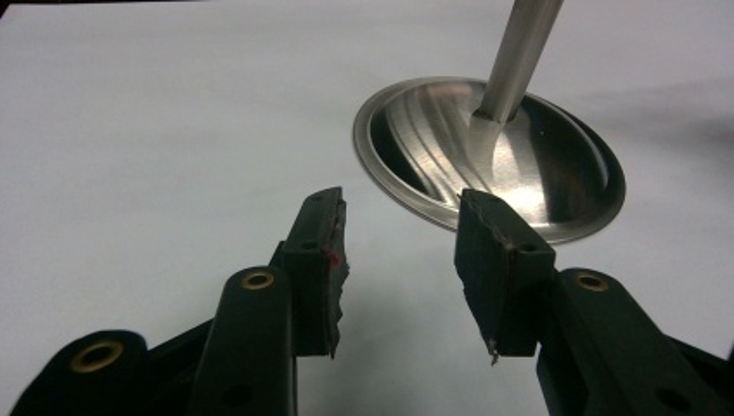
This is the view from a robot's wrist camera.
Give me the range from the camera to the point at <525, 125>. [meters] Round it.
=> 0.22 meters.
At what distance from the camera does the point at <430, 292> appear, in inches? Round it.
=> 6 inches.
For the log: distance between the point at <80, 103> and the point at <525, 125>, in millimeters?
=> 251 millimeters.
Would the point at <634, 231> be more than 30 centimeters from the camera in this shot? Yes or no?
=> No.
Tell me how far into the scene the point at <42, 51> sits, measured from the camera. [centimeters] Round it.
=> 24 centimeters.
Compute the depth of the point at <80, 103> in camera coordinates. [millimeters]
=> 207 millimeters.
